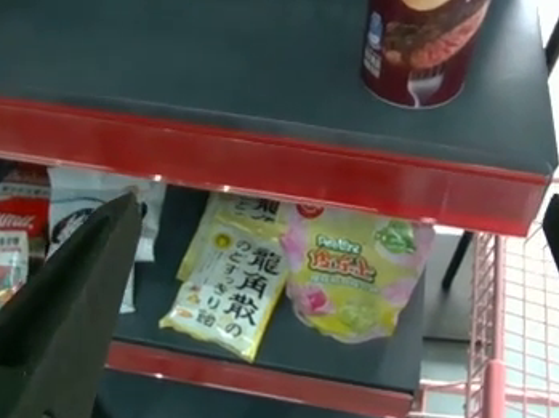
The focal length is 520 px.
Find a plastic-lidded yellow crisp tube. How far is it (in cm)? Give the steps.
Position in the image: (231, 289)
Edge pixels: (207, 339), (250, 234)
Apparent span = √((250 - 207)² + (339 - 234)²) = 113 px
True span ≈ 15.6 cm
Depth = focal length × true span / apparent span = 520 × 15.6 / 113 = 71.8 cm
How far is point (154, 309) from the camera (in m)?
0.69
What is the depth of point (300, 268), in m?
0.61
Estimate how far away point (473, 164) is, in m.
0.30
